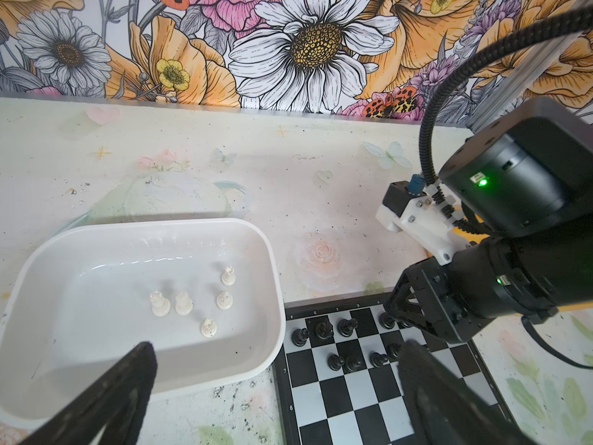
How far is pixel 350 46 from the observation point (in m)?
0.517

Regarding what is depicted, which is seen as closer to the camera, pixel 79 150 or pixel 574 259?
pixel 574 259

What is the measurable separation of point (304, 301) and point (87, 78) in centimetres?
54.9

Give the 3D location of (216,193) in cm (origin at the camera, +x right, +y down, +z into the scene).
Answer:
(-13.3, -4.6, 40.4)

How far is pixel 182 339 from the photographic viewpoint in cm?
28.2

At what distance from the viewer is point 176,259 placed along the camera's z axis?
0.325 m

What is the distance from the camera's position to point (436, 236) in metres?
0.259

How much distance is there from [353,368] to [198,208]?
0.964ft

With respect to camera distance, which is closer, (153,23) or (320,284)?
(320,284)

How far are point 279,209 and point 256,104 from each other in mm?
286

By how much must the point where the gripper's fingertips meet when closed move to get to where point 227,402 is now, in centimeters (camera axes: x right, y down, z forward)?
(-6.7, 13.0, 17.2)

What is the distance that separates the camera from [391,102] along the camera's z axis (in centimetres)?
66.7

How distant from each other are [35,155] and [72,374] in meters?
0.315

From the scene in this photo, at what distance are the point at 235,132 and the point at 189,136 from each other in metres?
0.089

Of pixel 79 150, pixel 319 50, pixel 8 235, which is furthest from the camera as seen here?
pixel 319 50

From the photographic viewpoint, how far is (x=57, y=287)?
26.0cm

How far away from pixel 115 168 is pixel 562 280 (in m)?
0.515

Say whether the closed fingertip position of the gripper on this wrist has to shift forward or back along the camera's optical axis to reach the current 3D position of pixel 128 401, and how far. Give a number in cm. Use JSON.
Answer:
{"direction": "back", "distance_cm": 1.7}

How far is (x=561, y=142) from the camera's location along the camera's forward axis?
0.483ft

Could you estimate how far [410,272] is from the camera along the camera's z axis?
24.6 cm

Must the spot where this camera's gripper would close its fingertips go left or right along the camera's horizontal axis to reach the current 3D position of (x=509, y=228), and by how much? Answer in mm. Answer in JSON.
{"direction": "right", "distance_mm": 150}

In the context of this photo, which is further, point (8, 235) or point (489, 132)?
point (8, 235)

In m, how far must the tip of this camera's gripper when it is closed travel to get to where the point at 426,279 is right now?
0.182

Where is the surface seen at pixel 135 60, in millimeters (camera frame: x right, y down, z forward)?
(-301, -282, 436)

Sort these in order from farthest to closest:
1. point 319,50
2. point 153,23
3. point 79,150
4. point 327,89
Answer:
point 327,89
point 319,50
point 153,23
point 79,150

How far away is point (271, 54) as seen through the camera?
49.0cm

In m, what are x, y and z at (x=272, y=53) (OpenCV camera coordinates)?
(-0.049, -0.317, 0.490)
